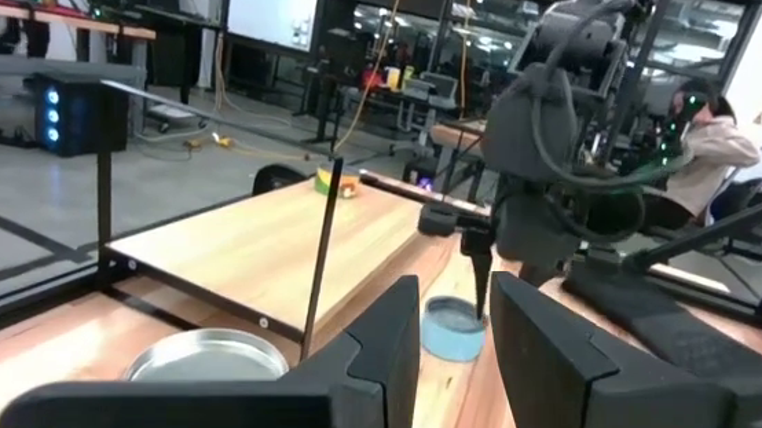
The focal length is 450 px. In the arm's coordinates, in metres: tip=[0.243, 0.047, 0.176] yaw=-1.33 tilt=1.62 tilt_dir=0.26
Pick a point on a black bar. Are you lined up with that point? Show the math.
Black bar: pixel (340, 161)
Spot straight below the gripper: below the image
Gap right in the image ≈ -0.057 m
Gap up in the image ≈ 0.188 m
Image right, in the arm's axes = (cos(yaw), sin(yaw)) = (cos(-1.33), sin(-1.33)) = (0.238, -0.971)
Image up, in the arm's axes = (-sin(yaw), cos(yaw)) = (0.971, 0.238)
Move = gap right * image right + gap up * image up = -0.057 * (0.238, -0.971) + 0.188 * (0.971, 0.238) = (0.169, 0.100) m
Target = tip + move = (0.243, 0.047) + (0.169, 0.100) = (0.412, 0.147) m
Distance to move = sqrt(0.169^2 + 0.100^2) = 0.196 m
Lined up (within 0.02 m)? 0.196 >= 0.02, so no
